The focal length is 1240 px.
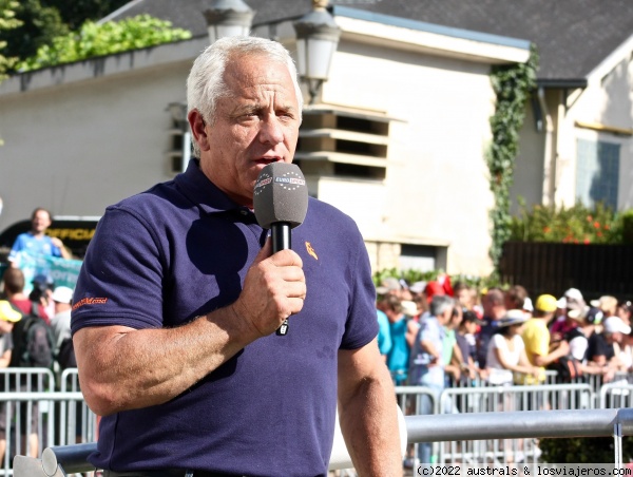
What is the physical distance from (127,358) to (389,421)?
102cm

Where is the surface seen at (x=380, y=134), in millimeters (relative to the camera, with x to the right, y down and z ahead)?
(1078, -1755, 20891)

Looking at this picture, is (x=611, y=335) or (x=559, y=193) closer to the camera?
(x=611, y=335)

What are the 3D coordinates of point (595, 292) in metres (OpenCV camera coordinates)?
(5.09, 0.99, 22.55)

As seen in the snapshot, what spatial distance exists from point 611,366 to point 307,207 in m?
10.2

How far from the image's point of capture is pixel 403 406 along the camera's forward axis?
32.1 ft

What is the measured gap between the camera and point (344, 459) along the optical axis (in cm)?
391

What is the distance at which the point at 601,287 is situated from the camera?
22.5 meters

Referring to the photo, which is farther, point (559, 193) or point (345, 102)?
point (559, 193)

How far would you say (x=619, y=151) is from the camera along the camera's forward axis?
2697 centimetres

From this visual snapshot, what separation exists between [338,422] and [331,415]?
14.2 inches

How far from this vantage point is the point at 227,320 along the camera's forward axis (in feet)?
10.1

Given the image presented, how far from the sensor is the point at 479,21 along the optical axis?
1067 inches

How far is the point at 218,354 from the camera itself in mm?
3076

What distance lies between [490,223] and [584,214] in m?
2.08

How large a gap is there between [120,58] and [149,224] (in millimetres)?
19905

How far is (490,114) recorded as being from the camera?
22.9 meters

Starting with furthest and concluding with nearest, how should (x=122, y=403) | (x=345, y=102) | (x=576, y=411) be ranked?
1. (x=345, y=102)
2. (x=576, y=411)
3. (x=122, y=403)

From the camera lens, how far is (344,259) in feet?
12.0

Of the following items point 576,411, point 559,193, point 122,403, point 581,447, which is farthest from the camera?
point 559,193

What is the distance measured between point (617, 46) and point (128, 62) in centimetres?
1046

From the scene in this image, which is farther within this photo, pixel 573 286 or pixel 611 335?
pixel 573 286

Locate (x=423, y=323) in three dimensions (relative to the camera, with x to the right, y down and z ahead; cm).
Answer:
(102, 81, 1174)
